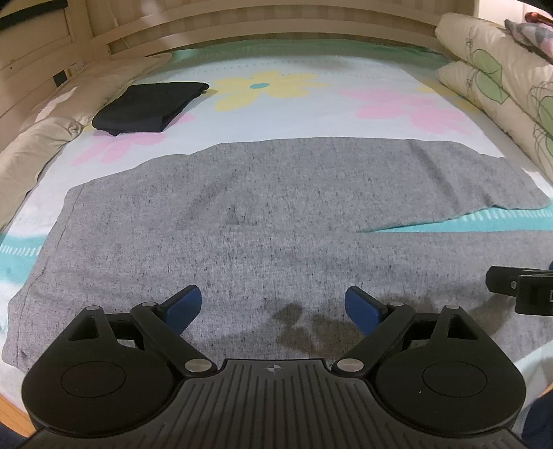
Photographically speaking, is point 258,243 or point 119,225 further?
point 119,225

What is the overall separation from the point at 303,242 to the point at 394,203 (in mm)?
143

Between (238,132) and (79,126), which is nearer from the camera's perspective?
(238,132)

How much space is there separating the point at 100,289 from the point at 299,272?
193 mm

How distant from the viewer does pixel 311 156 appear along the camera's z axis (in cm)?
36.1

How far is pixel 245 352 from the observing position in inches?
7.26

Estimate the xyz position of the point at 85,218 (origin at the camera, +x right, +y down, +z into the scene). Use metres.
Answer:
(-0.266, -0.019, 0.288)

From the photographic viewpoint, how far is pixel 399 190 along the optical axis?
30.6 cm

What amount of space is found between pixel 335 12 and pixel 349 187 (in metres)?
1.153

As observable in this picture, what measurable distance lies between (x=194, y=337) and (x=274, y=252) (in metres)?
0.099

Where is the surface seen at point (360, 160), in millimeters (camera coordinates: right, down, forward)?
(122, -104, 355)

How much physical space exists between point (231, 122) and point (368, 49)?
892 millimetres

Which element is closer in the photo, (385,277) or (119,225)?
(385,277)

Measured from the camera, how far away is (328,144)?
38.3 cm

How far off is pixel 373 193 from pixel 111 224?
1.076ft

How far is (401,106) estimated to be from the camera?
0.499 m

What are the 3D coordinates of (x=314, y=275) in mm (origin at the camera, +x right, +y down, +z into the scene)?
(32, 37, 219)

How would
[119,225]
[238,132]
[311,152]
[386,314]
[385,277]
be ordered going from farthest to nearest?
1. [238,132]
2. [311,152]
3. [119,225]
4. [385,277]
5. [386,314]

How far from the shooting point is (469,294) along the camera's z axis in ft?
0.647

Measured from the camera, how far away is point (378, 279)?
0.706 feet

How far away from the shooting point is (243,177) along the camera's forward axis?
1.070 feet

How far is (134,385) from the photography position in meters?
0.048

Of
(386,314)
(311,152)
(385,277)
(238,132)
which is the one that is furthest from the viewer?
(238,132)
